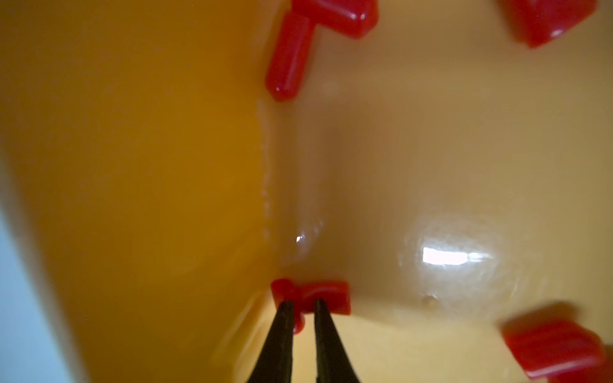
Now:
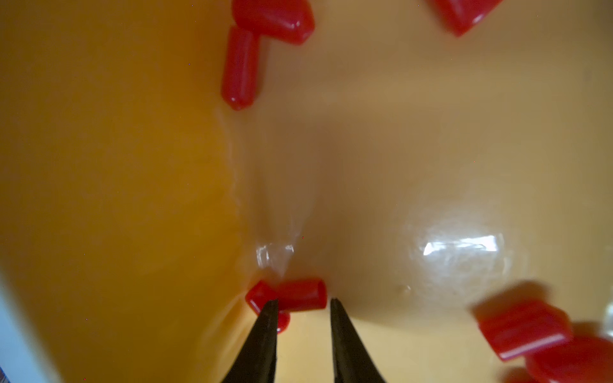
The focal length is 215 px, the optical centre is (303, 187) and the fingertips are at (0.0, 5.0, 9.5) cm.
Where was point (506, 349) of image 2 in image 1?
[534, 368]
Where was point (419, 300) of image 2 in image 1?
[446, 312]
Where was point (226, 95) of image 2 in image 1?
[271, 84]
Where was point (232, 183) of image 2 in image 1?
[265, 175]
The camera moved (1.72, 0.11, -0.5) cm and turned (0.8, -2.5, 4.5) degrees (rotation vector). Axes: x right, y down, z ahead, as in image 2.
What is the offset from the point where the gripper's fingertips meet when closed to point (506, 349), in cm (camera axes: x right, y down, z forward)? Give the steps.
Same point in image 1: (534, 368)
Lens distortion: small
With the camera's turn undone = (534, 368) rotated by (-0.8, 2.5, -4.5) degrees = (573, 362)
Shift in x = 573 - 506 = 67 px
Pixels from centre = 573 - 303 = 270 px
Depth = (focal length × move right - pixels from centre × move ahead) / shift = (215 × 1.72 - 270 × (-0.5)) / 67 = (369.8 - (-135)) / 67 = 504.8 / 67 = 7.5 cm
Right of the camera ≈ 7.2 cm
Down from the camera ≈ 5.3 cm
Offset = (right, down, depth) - fingertips = (7.2, 5.3, 7.5) - (0.0, 5.0, 9.5) = (7.2, 0.3, -2.0) cm
Between the fingers? no
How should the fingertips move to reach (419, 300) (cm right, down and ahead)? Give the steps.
Same point in image 1: (446, 312)
Lens distortion: small
With the camera's turn undone = (446, 312) rotated by (-0.8, 2.5, -4.5) degrees = (471, 308)
Shift in x = 471 - 419 = 52 px
Pixels from centre = 471 - 303 = 168 px
Depth = (focal length × move right - pixels from centre × move ahead) / shift = (215 × 1.72 - 168 × (-0.5)) / 52 = (369.8 - (-84)) / 52 = 453.8 / 52 = 8.7 cm
Right of the camera ≈ 4.7 cm
Down from the camera ≈ 4.3 cm
Offset = (right, down, depth) - fingertips = (4.7, 4.3, 8.7) - (0.0, 5.0, 9.5) = (4.7, -0.7, -0.8) cm
Between the fingers? maybe
